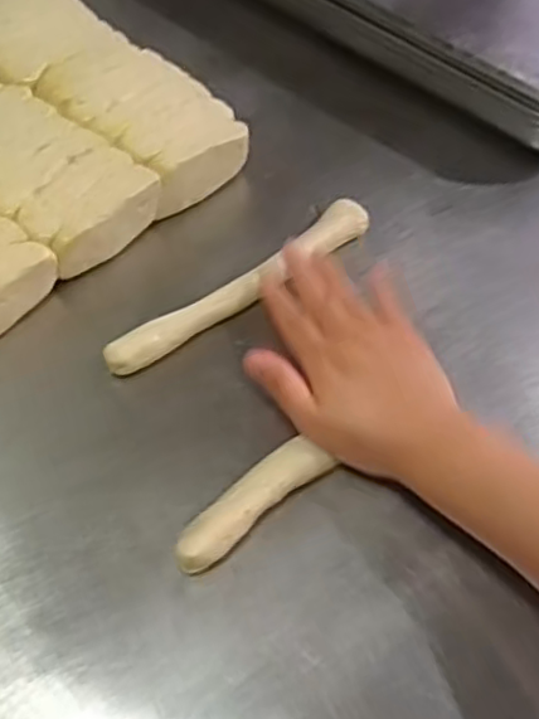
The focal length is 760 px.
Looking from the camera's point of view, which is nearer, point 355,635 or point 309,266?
point 355,635

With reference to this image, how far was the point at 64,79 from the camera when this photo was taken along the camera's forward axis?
596mm

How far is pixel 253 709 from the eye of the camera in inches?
14.78

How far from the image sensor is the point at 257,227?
22.80 inches

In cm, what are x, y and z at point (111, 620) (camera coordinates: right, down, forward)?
(-8.6, 14.2, 40.1)

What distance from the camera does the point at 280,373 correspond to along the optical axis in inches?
17.81

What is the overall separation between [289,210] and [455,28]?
0.34m

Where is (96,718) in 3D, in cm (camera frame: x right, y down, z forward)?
(-8.8, 18.3, 37.2)

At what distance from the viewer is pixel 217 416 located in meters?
0.48

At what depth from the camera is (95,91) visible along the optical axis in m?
0.59

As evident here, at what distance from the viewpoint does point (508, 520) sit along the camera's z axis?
404 mm

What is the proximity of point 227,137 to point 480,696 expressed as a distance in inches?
16.34

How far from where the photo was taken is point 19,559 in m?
0.42

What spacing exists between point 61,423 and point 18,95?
0.27m

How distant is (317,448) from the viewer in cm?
44.6

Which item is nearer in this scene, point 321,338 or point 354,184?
point 321,338

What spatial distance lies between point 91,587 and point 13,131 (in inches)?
13.58

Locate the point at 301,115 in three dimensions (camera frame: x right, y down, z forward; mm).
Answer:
(25, -204, 660)

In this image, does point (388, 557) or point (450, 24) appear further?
point (450, 24)

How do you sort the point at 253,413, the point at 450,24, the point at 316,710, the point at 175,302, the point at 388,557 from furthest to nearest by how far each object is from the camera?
the point at 450,24 → the point at 175,302 → the point at 253,413 → the point at 388,557 → the point at 316,710

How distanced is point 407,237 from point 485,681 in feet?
1.02

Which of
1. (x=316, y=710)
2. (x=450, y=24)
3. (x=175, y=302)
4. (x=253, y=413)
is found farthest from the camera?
(x=450, y=24)

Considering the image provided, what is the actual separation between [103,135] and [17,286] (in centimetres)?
14.0
